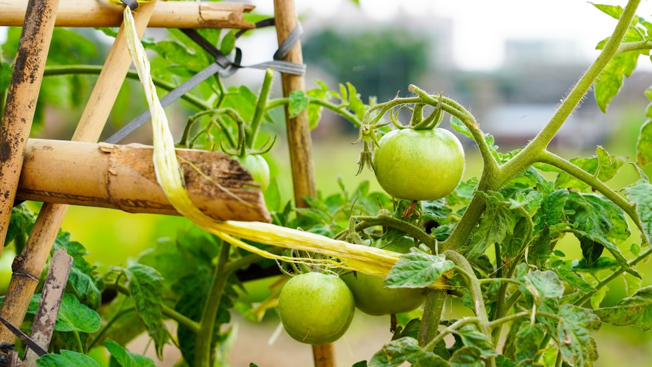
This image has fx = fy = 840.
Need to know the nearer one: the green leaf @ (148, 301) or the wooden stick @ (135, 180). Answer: The wooden stick.
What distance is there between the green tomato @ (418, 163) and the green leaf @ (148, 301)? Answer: 29.1 cm.
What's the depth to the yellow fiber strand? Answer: 53.5 cm.
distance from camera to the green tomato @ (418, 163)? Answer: 57.3 cm.
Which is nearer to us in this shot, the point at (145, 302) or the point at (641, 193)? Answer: The point at (641, 193).
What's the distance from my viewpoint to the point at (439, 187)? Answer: 58.2 cm.
